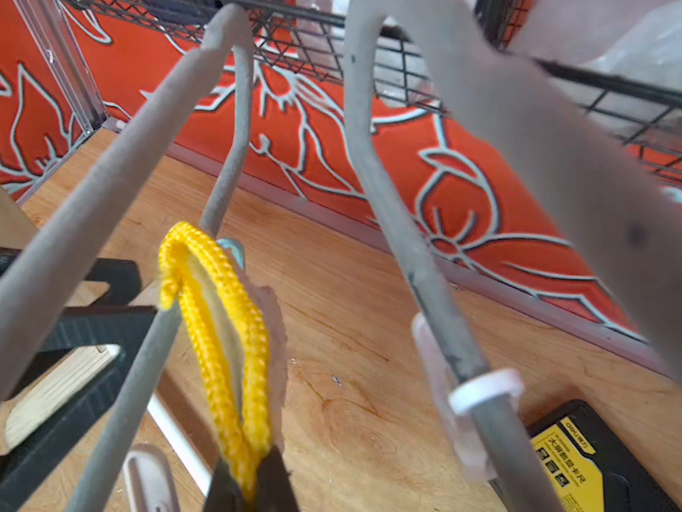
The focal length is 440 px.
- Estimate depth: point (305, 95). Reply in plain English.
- The depth of point (305, 95) is 40.4 cm.
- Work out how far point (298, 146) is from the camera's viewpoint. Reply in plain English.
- The distance from the camera to point (298, 146) is 45.6 cm.
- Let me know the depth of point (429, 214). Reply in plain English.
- By my estimate, point (429, 214) is 44.7 cm from the camera.
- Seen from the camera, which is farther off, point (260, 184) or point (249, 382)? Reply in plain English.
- Measured from the camera, the farther of point (260, 184) and point (249, 382) is point (260, 184).
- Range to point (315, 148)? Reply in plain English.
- Seen from the camera, point (315, 148) lies at a depth of 44.8 cm.
